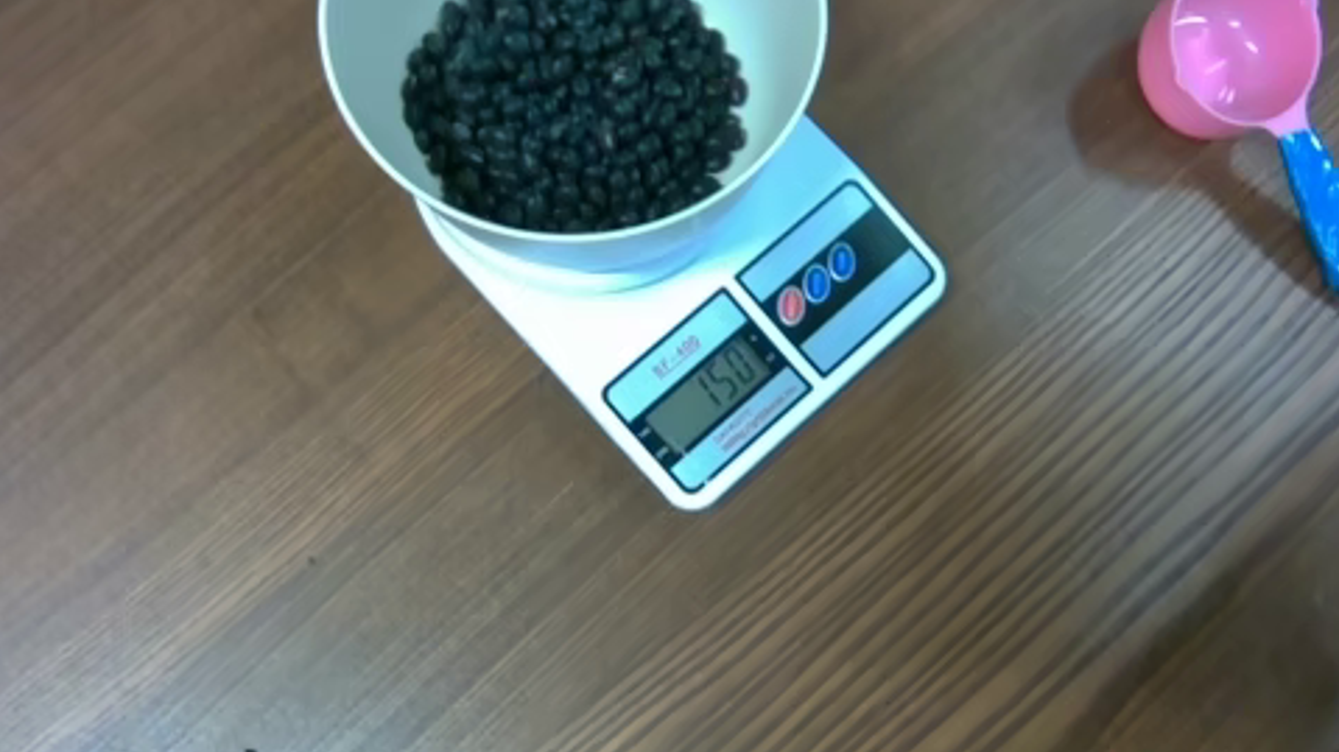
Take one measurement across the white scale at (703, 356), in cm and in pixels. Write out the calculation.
Real size ≈ 15.0 cm
Opposite edges: (556, 372), (823, 133)
Size in pixels = √((823 - 556)² + (372 - 133)²) = 358 px
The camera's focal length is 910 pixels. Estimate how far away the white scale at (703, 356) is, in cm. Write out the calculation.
Distance from the camera = focal length · real size / size in pixels = 910 · 15.0 / 358 = 38.1 cm
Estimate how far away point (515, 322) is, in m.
0.36
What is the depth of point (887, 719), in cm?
36.5
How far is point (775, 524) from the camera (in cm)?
37.5
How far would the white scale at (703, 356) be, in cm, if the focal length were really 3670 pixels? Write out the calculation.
Distance from the camera = focal length · real size / size in pixels = 3670 · 15.0 / 358 = 153.8 cm
